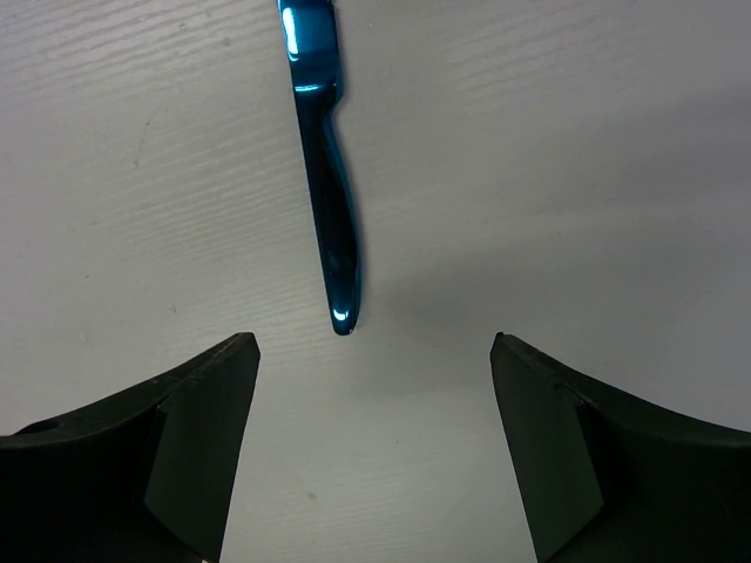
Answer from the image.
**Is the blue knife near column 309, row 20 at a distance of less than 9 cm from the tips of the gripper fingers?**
No

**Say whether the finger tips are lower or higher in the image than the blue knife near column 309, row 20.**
Lower

